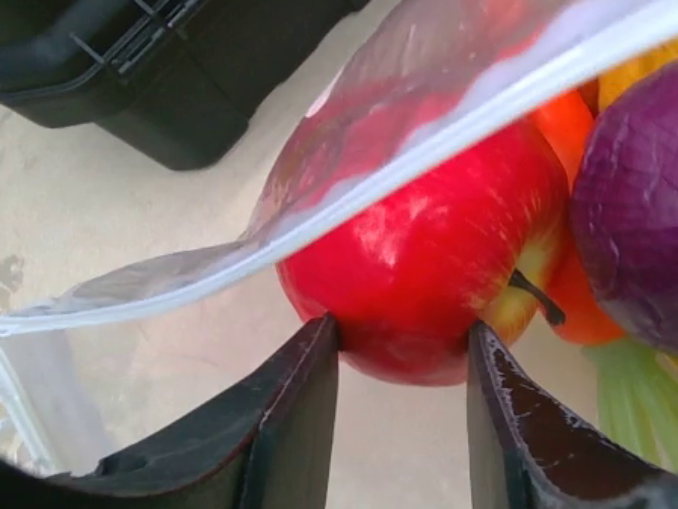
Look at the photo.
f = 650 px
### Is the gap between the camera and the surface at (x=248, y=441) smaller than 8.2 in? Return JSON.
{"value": true}

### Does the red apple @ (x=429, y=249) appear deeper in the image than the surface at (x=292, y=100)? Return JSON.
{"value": false}

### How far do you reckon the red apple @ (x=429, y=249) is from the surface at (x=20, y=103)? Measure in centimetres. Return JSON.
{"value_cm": 18.9}

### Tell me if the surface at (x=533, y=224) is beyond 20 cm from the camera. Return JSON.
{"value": false}

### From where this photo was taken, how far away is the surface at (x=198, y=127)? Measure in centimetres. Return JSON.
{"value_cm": 32.1}

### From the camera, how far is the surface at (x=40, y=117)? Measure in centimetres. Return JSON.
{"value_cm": 26.5}

